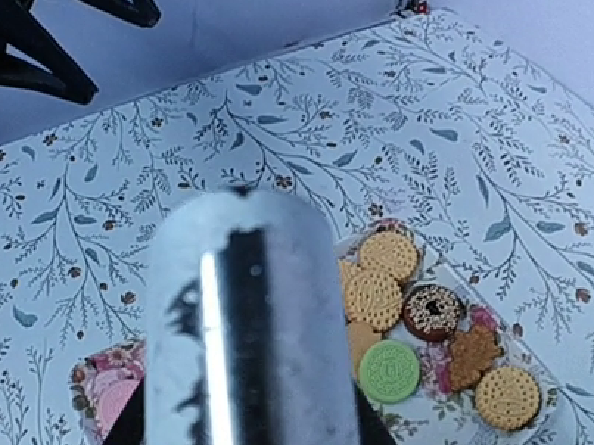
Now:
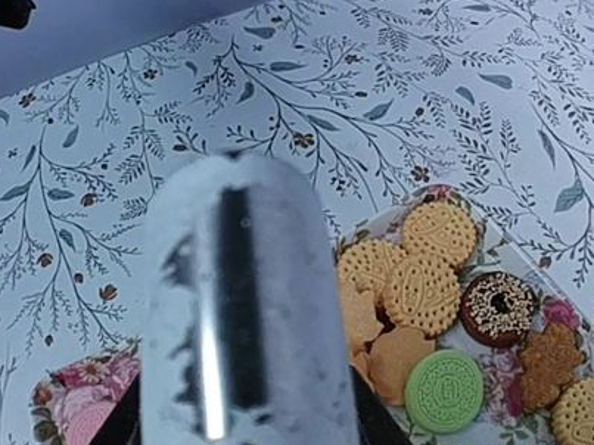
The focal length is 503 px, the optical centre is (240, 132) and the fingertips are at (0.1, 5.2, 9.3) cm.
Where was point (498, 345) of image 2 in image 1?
[432, 340]
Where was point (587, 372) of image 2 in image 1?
[505, 362]
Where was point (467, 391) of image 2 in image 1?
[406, 371]
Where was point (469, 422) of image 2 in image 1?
[408, 395]
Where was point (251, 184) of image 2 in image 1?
[261, 226]
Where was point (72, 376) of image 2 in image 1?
[102, 360]
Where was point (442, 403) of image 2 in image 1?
[387, 379]
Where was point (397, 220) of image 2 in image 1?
[355, 245]
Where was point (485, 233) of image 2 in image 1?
[425, 256]
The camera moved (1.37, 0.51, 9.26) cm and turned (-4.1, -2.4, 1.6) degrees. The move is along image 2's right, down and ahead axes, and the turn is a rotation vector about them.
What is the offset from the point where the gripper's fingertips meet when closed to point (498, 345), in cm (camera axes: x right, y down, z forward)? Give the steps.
Match in image 1: (432, 340)
Lens distortion: too large to triangulate
Depth by eye ≈ 23.3 cm
Right of the camera ≈ 14.1 cm
Down from the camera ≈ 11.7 cm
From the fingertips = (right, down, depth) - fingertips = (14.1, 11.7, 23.3) - (0.1, 5.2, 9.3) = (14.0, 6.5, 14.0) cm
Between the fingers? no
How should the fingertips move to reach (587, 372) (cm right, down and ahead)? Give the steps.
Match in image 1: (505, 362)
Lens distortion: too large to triangulate
Depth by eye ≈ 21.1 cm
Right of the camera ≈ 19.3 cm
Down from the camera ≈ 13.3 cm
From the fingertips = (right, down, depth) - fingertips = (19.3, 13.3, 21.1) - (0.1, 5.2, 9.3) = (19.2, 8.1, 11.8) cm
Between the fingers? no
